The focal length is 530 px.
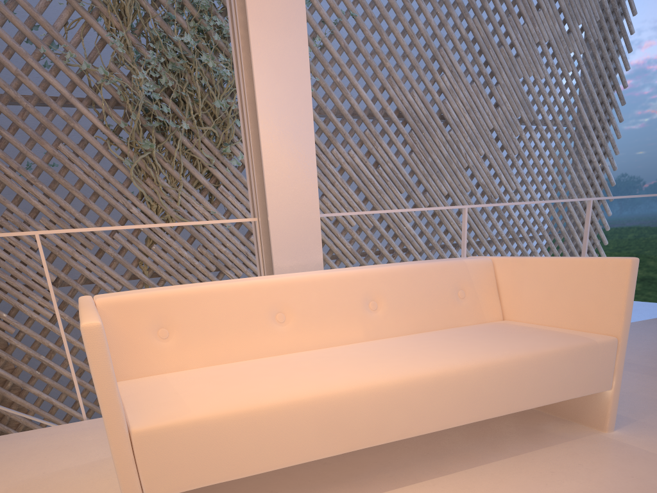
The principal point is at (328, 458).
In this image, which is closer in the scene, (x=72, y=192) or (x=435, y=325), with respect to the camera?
(x=435, y=325)

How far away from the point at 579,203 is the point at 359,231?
206 centimetres

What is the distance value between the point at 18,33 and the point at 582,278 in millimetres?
2622

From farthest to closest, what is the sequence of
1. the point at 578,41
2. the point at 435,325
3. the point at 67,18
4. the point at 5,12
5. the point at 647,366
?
the point at 578,41, the point at 67,18, the point at 5,12, the point at 647,366, the point at 435,325

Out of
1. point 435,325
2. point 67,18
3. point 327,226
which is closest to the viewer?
point 435,325

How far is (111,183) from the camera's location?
254 centimetres

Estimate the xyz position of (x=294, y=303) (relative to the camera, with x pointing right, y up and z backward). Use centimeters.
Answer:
(-7, 33, -112)

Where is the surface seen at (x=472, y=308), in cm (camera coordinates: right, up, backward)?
(35, 37, -128)

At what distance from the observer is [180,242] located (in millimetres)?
2781

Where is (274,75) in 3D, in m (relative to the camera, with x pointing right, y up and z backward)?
(-0.13, 0.95, -1.30)

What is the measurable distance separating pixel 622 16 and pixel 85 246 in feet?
13.9

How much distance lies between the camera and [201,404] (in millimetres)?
784

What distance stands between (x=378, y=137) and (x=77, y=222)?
5.94 ft

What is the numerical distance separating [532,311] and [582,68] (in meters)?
3.80

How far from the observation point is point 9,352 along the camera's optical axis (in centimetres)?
259

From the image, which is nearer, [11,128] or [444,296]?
[444,296]

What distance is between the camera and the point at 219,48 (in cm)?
261

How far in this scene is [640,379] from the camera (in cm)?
146

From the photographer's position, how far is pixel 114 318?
99cm

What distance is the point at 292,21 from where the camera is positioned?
128cm

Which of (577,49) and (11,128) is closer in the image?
(11,128)

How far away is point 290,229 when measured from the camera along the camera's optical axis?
144 cm

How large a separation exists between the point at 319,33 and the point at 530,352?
2799 mm
